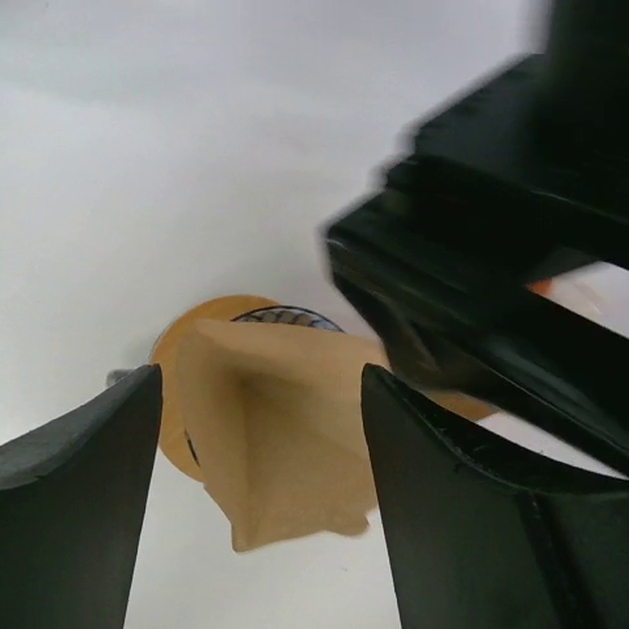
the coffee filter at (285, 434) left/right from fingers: right: 11 millimeters
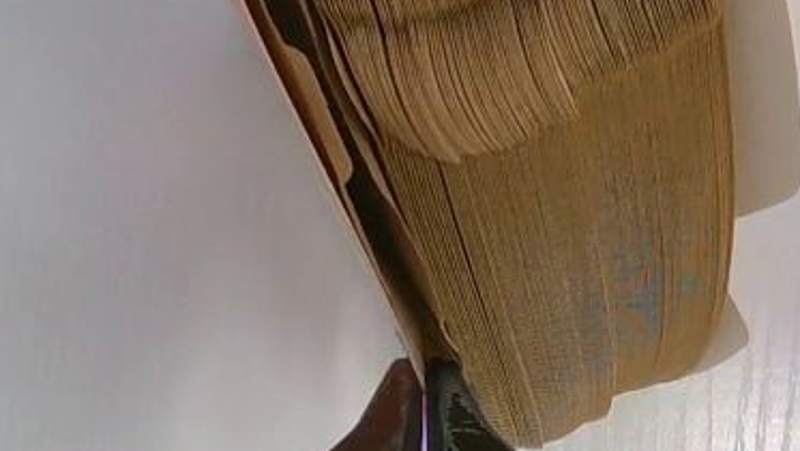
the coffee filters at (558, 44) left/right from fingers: right: 17 millimeters
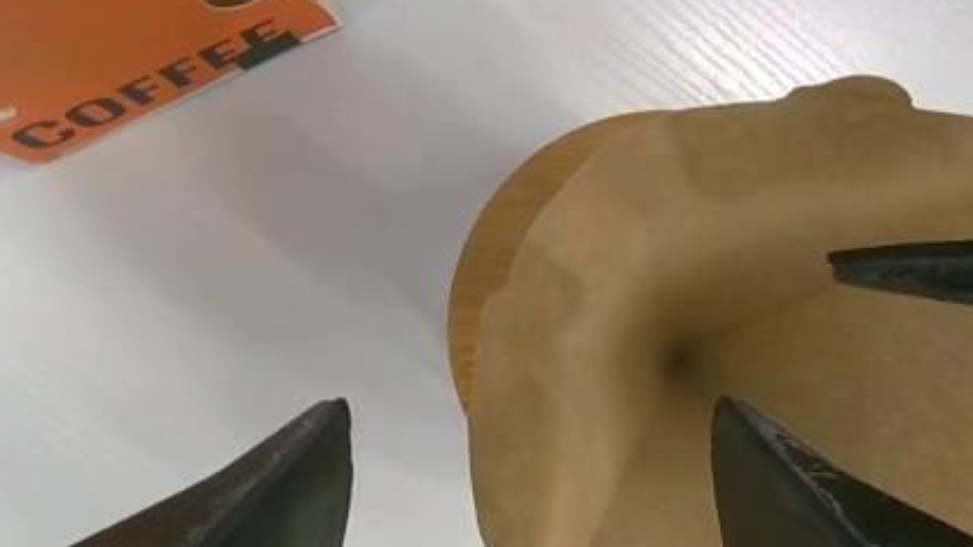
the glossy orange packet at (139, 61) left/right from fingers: left: 129 millimeters
